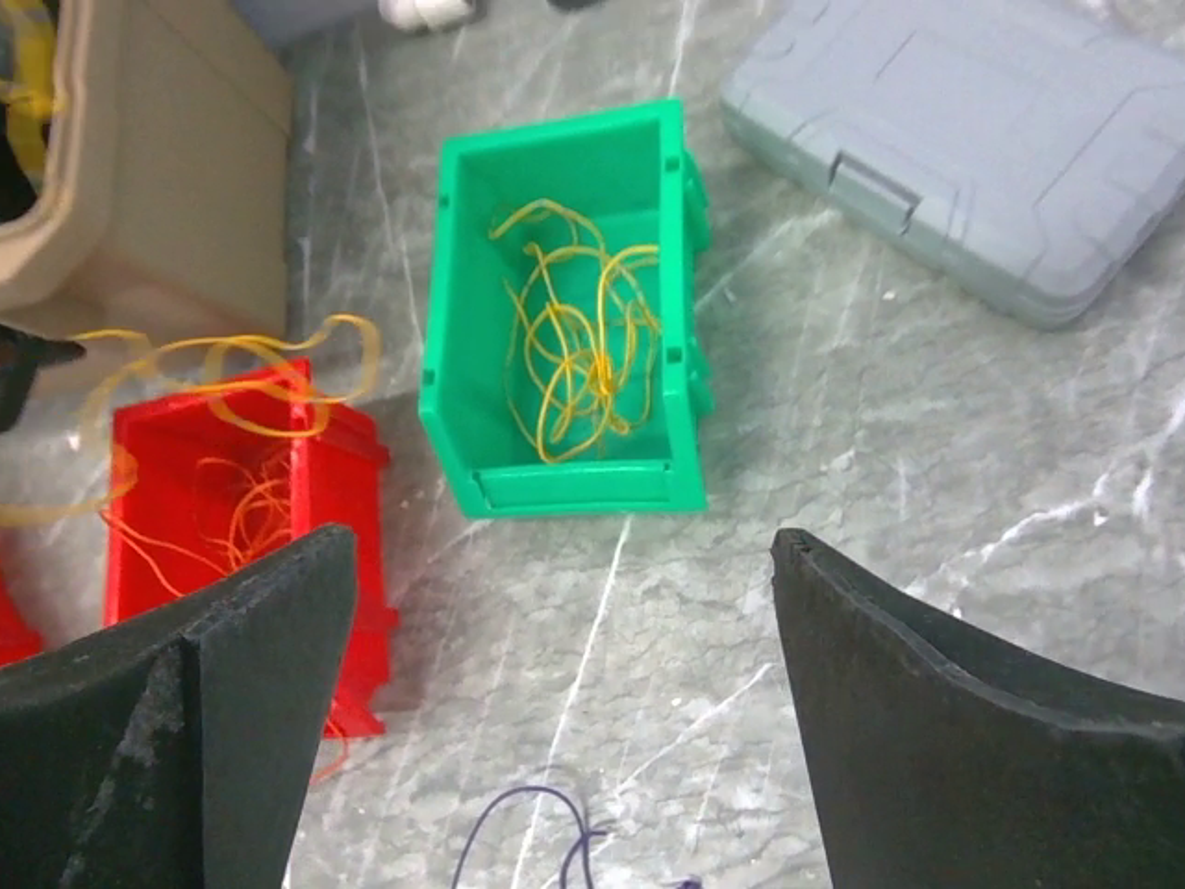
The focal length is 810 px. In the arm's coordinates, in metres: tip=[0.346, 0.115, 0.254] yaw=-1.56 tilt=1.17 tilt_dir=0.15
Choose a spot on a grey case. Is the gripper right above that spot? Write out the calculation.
Grey case: pixel (998, 128)
Where the gripper would land: (751, 619)
Error right in the picture ≈ 0.125 m
Error up in the picture ≈ 0.200 m
Picture right, in the arm's axes = (cos(yaw), sin(yaw)) = (cos(-1.56), sin(-1.56)) = (0.011, -1.000)
Picture up, in the arm's axes = (-sin(yaw), cos(yaw)) = (1.000, 0.011)
Move = error right · picture right + error up · picture up = 0.125 · (0.011, -1.000) + 0.200 · (1.000, 0.011) = (0.201, -0.123) m
New position = tip + move = (0.346, 0.115) + (0.201, -0.123) = (0.547, -0.008) m
Length of the move = √(0.201² + (-0.123)²) = 0.236 m
Lined up (within 0.02 m)? 0.236 ≥ 0.02, so no
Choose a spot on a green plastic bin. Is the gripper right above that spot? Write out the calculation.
Green plastic bin: pixel (606, 162)
Where the gripper would land: (751, 619)
Error right in the picture ≈ -0.050 m
Error up in the picture ≈ 0.216 m
Picture right, in the arm's axes = (cos(yaw), sin(yaw)) = (cos(-1.56), sin(-1.56)) = (0.011, -1.000)
Picture up, in the arm's axes = (-sin(yaw), cos(yaw)) = (1.000, 0.011)
Move = error right · picture right + error up · picture up = -0.050 · (0.011, -1.000) + 0.216 · (1.000, 0.011) = (0.215, 0.052) m
New position = tip + move = (0.346, 0.115) + (0.215, 0.052) = (0.561, 0.167) m
Length of the move = √(0.215² + 0.052²) = 0.221 m
Lined up (within 0.02 m)? 0.221 ≥ 0.02, so no
